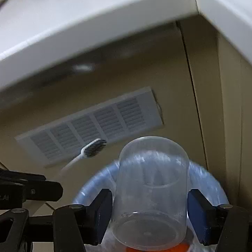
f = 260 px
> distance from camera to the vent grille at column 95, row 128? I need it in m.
0.411 meters from the camera.
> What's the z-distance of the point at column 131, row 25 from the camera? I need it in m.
0.279 meters from the camera.
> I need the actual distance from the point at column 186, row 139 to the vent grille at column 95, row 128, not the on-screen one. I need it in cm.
It's about 16.5 centimeters.
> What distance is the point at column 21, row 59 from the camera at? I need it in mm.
Maybe 287 millimeters.
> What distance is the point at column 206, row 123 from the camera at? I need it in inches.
The depth is 17.3 inches.
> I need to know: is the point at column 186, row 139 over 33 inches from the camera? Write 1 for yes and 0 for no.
0
